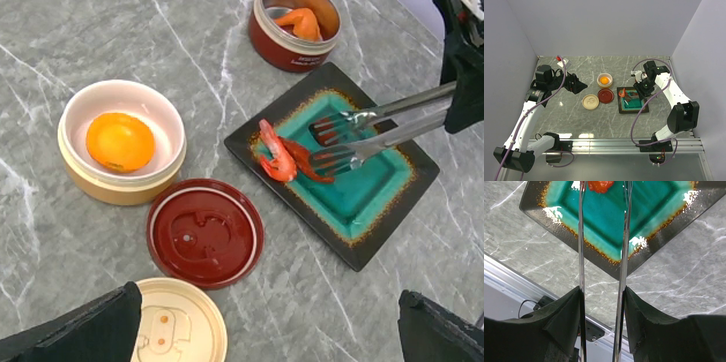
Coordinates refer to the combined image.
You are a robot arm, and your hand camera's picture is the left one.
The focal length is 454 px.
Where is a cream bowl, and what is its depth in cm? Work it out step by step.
Location: (121, 179)
Edges: (62, 113), (178, 170)
Size in the image = √((178 - 62)² + (170 - 113)²) = 129 px
Physical size ≈ 11.3 cm
Depth = focal length · physical size / size in the image = 454 · 11.3 / 129 = 39.8 cm
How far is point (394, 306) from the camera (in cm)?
51.9
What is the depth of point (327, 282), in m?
0.500
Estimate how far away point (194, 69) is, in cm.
54.3
